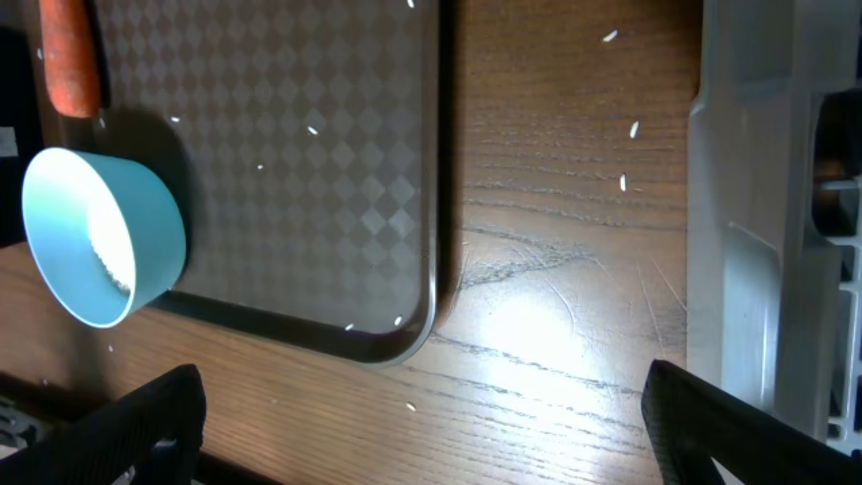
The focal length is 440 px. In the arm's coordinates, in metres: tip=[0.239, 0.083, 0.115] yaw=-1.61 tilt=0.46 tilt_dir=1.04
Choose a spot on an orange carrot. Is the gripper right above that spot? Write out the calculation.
Orange carrot: at (68, 38)
Where the gripper would land: (536, 260)
Gap right in the image ≈ -0.308 m
Gap up in the image ≈ 0.122 m
Image right, in the arm's axes = (cos(yaw), sin(yaw)) = (cos(-1.61), sin(-1.61)) = (-0.039, -0.999)
Image up, in the arm's axes = (-sin(yaw), cos(yaw)) = (0.999, -0.039)
Move = gap right · image right + gap up · image up = -0.308 · (-0.039, -0.999) + 0.122 · (0.999, -0.039) = (0.134, 0.303) m
Goal = tip + move = (0.239, 0.083) + (0.134, 0.303) = (0.373, 0.386) m
Distance to move = √(0.134² + 0.303²) = 0.331 m
Lined up (within 0.02 m)? 0.331 ≥ 0.02, so no
